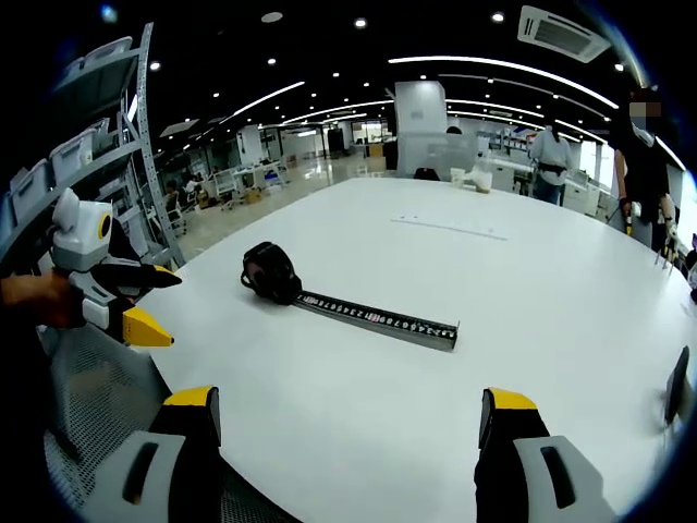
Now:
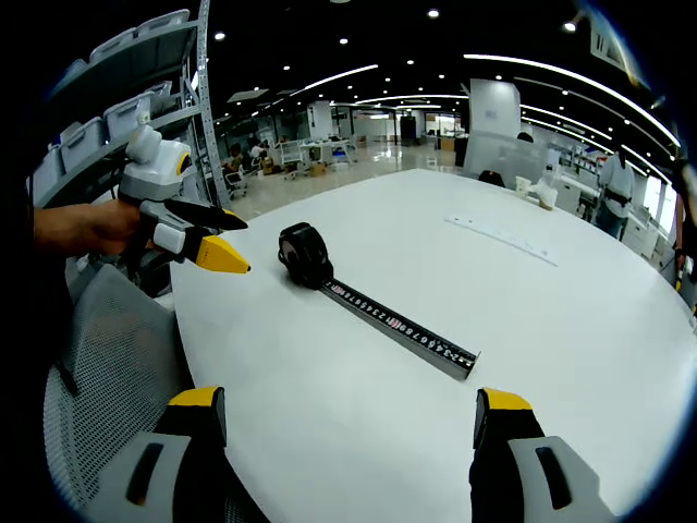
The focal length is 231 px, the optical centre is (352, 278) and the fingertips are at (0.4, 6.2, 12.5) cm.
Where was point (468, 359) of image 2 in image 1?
[450, 331]
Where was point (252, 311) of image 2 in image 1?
[228, 336]
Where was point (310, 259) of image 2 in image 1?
[279, 275]
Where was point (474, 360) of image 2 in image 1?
[455, 330]
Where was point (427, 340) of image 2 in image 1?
[408, 324]
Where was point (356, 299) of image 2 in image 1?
[331, 304]
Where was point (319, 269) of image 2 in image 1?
[288, 284]
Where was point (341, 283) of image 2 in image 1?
[312, 294]
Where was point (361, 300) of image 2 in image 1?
[335, 304]
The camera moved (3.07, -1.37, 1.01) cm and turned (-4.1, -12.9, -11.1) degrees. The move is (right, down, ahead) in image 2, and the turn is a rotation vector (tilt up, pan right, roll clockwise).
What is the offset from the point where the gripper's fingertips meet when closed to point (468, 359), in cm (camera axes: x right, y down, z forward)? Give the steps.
Same point in image 1: (450, 331)
Lens distortion: too large to triangulate
Estimated depth ~ 20.3 cm
Right of the camera ~ 11.8 cm
Down from the camera ~ 8.3 cm
From the fingertips = (right, down, depth) - fingertips = (11.8, 8.3, 20.3) - (0.4, 6.2, 12.5) = (11.4, 2.1, 7.8) cm
Is that point where the fingertips would close? no
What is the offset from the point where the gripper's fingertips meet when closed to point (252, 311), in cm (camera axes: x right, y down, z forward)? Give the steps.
Same point in image 1: (228, 336)
Lens distortion: too large to triangulate
Estimated depth ~ 30.9 cm
Right of the camera ~ -14.4 cm
Down from the camera ~ 4.7 cm
From the fingertips = (right, down, depth) - fingertips = (-14.4, 4.7, 30.9) - (0.4, 6.2, 12.5) = (-14.8, -1.5, 18.4) cm
Is that point where the fingertips would close? no
